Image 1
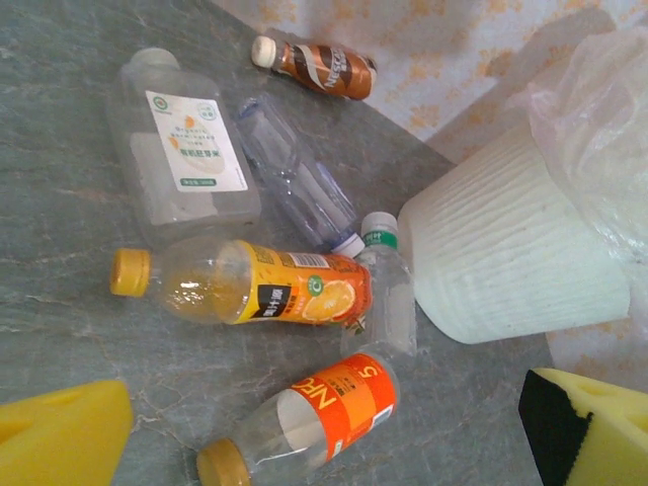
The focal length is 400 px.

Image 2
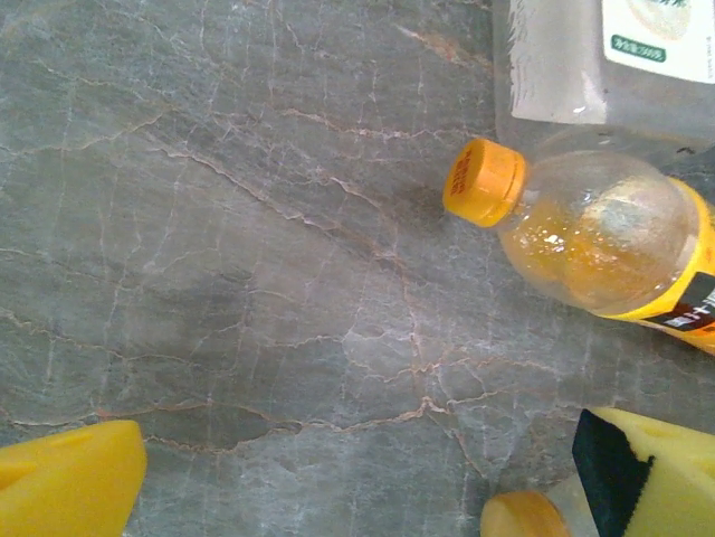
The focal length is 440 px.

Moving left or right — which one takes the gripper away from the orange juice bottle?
Left
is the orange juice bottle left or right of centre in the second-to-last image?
Left
